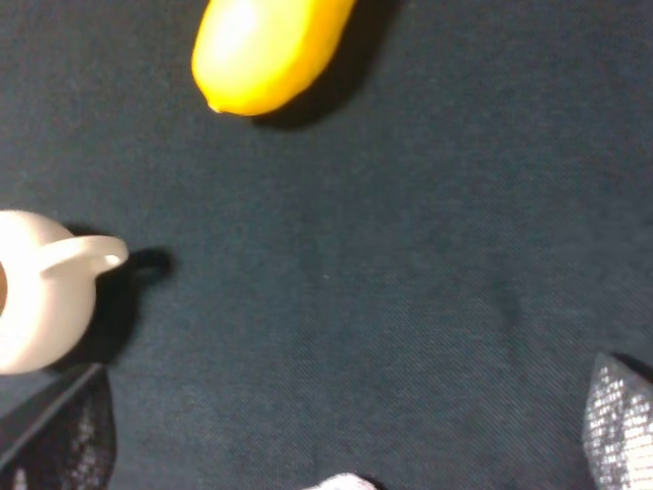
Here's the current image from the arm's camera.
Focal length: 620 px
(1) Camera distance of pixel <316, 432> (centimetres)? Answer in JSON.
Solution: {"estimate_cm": 31.5}
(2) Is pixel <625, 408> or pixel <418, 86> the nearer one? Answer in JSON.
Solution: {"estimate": "pixel <625, 408>"}
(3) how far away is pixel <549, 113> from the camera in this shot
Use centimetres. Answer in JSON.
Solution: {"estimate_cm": 29.5}
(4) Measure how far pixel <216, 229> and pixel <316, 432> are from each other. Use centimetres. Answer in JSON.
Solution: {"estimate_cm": 12.0}
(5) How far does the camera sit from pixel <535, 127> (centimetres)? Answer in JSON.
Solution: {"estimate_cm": 29.6}
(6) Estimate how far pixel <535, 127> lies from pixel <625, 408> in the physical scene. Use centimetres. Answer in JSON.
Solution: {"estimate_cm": 20.8}
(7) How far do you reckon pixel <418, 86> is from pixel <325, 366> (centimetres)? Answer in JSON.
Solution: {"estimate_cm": 14.9}
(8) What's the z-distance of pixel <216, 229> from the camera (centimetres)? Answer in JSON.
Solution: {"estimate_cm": 34.0}
